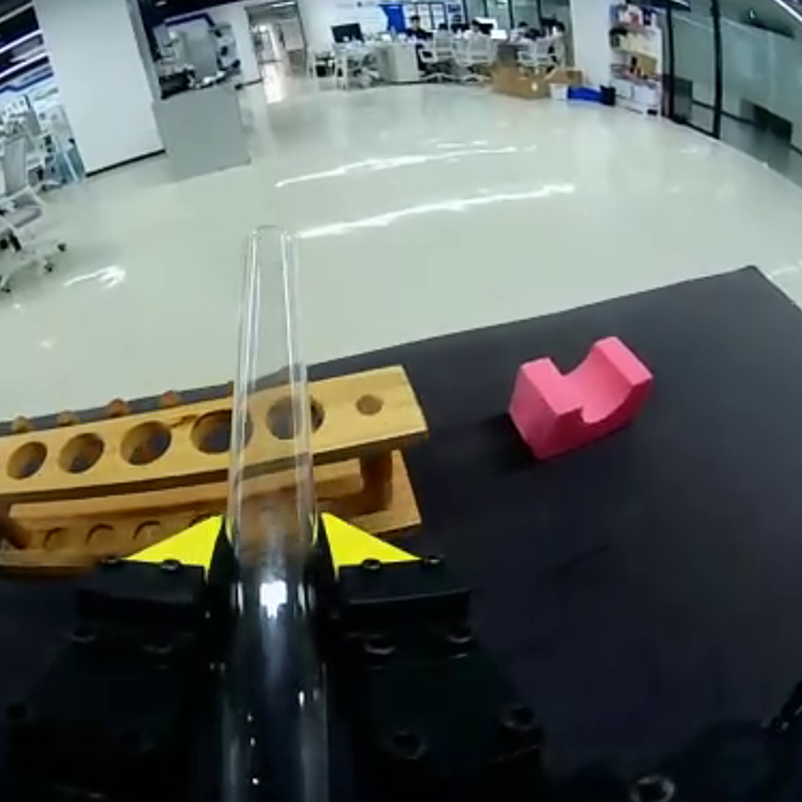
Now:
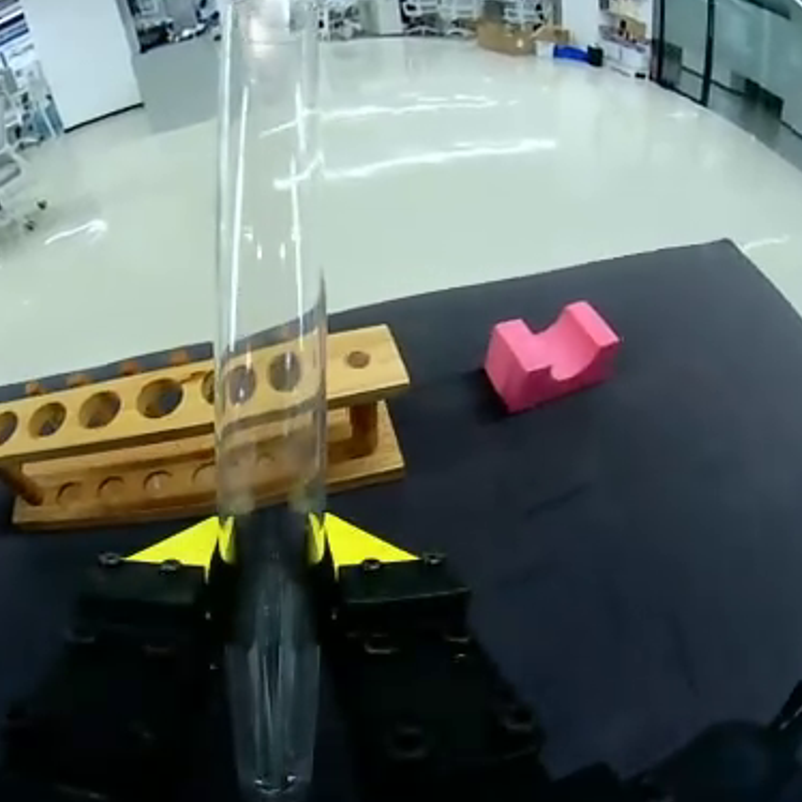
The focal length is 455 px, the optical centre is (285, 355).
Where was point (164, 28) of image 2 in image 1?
[185, 75]
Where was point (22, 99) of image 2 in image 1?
[45, 142]
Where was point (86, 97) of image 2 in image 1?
[108, 141]
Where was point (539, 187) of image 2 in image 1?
[557, 231]
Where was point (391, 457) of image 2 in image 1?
[406, 514]
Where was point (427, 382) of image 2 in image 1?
[447, 430]
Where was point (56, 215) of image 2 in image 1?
[76, 258]
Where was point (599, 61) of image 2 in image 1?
[612, 100]
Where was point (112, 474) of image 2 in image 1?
[101, 522]
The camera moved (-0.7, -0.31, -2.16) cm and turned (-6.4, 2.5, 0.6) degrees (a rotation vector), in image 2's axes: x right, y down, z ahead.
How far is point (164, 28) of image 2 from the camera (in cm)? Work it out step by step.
Same point in image 1: (185, 75)
Lens distortion: too large to triangulate
Depth by eye ≈ 396.2 cm
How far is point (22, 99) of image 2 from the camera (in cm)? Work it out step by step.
Same point in image 1: (45, 142)
Lens distortion: too large to triangulate
Depth by eye ≈ 393.2 cm
